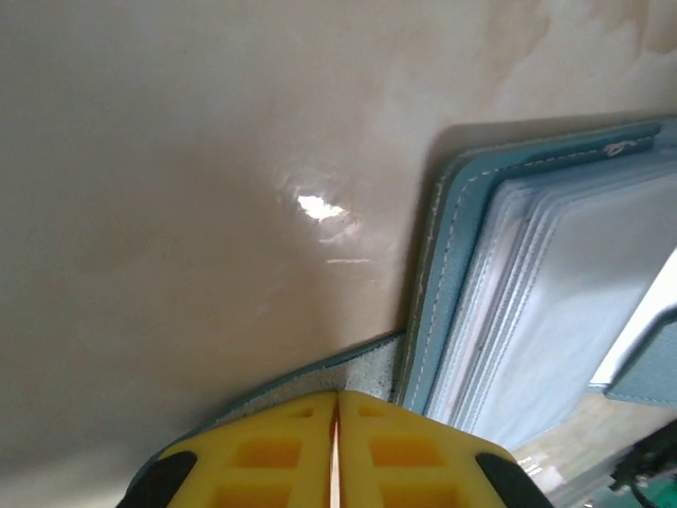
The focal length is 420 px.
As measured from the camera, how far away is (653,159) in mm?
84

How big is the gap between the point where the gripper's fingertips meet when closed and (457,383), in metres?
0.030

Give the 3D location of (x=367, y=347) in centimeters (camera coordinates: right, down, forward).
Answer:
(0.8, 1.9, 8.8)

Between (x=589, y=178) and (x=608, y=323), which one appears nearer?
(x=589, y=178)

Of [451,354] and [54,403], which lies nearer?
[54,403]

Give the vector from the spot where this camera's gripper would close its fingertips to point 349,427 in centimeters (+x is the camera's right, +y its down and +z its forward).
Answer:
(0.2, -0.5, -2.1)

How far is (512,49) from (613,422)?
0.266m

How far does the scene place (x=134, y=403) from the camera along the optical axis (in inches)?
2.70

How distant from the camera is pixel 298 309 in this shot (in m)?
0.073

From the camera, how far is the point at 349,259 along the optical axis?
0.072 meters

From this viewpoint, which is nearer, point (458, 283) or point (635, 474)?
point (458, 283)

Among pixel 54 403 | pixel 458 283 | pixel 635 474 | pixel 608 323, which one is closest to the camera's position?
pixel 54 403

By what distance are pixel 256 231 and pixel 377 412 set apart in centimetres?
4.3

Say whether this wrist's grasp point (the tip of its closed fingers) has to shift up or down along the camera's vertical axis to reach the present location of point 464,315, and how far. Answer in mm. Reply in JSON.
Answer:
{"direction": "up", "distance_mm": 22}

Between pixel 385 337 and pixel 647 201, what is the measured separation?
60 millimetres

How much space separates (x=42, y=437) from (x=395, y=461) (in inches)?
2.26

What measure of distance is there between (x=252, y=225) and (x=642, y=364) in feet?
0.494

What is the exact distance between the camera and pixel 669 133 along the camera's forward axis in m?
0.090

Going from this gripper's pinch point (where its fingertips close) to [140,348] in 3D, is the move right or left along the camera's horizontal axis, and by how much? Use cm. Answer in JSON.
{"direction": "left", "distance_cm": 3.0}

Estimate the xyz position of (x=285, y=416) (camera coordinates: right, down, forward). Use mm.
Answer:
(-9, 29, 77)

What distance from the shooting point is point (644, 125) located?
0.086m

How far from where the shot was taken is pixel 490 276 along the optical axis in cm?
7.9

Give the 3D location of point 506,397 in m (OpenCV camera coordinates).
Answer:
(0.046, 0.036, 0.108)

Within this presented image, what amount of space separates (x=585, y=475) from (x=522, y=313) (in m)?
0.306

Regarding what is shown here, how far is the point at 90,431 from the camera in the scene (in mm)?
68

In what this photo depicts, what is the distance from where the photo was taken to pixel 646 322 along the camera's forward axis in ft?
0.433

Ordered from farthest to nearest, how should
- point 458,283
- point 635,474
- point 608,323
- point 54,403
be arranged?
point 635,474
point 608,323
point 458,283
point 54,403
